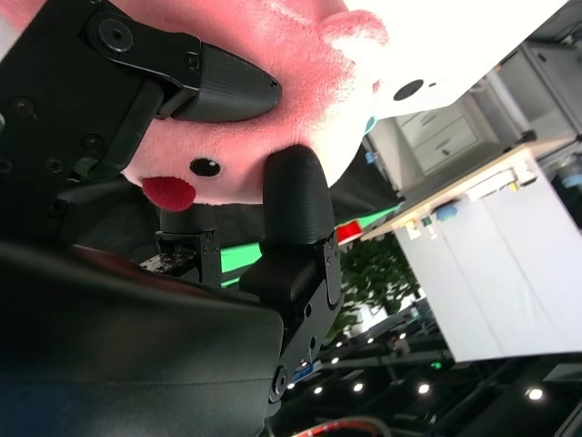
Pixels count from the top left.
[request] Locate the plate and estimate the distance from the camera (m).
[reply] I can't spot any plate.
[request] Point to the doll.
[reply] (273,118)
